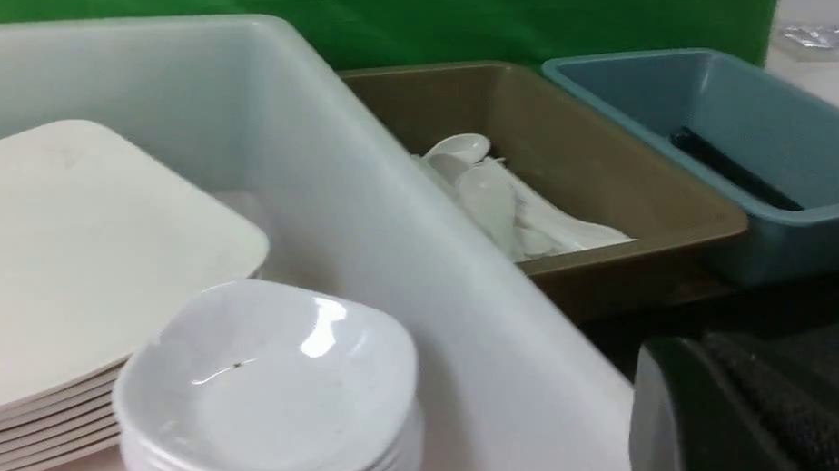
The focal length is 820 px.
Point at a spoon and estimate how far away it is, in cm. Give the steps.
Location: (468, 146)
Edge pixels: (436, 143), (488, 151)
Apparent size = √((488 − 436)² + (151 − 143)²) = 53 px
Real size ≈ 4.7 cm
Depth = focal length × real size ÷ apparent size = 820 × 4.7 ÷ 53 = 72.7 cm
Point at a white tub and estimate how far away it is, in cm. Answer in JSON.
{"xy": [210, 87], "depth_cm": 63.0}
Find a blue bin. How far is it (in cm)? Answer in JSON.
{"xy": [831, 184], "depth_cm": 75.7}
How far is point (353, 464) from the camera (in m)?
0.330
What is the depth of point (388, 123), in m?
0.722
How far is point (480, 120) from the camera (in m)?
0.762
